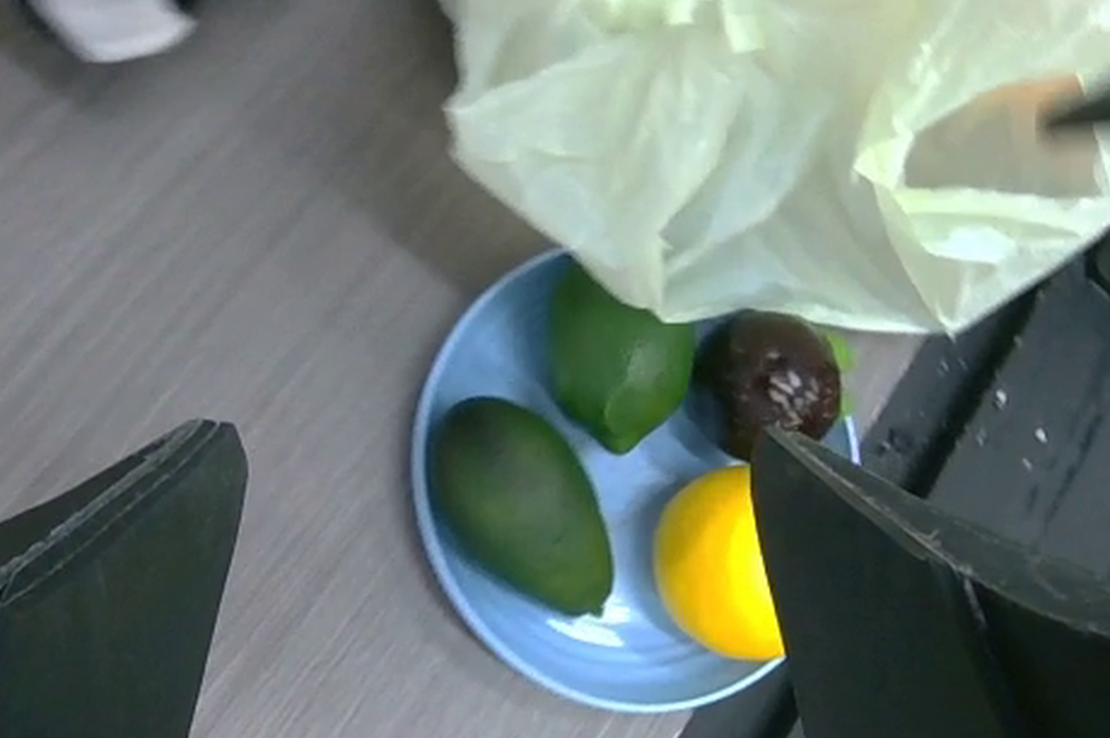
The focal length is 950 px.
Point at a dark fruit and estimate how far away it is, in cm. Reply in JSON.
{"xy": [778, 377], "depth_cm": 38.4}
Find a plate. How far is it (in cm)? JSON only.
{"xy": [587, 645], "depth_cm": 39.6}
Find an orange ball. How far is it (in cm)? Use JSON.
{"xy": [720, 563], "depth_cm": 35.9}
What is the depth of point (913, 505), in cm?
10.7
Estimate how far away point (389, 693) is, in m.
0.385
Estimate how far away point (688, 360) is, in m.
0.381
